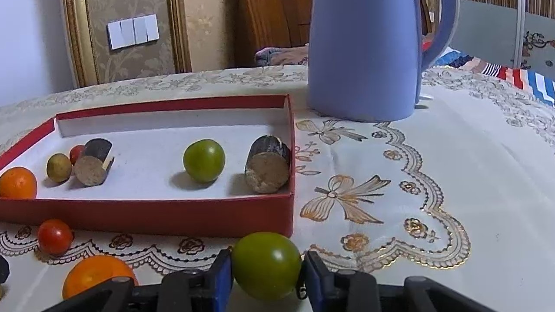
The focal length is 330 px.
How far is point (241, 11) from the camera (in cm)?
118.9
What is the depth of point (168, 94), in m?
0.513
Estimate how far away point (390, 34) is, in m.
0.333
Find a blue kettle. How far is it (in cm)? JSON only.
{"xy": [367, 61], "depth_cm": 34.8}
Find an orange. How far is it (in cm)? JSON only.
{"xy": [97, 268], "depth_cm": 14.9}
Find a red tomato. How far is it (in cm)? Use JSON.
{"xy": [54, 233], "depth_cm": 19.0}
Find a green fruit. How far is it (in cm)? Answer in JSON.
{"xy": [266, 260], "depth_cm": 12.7}
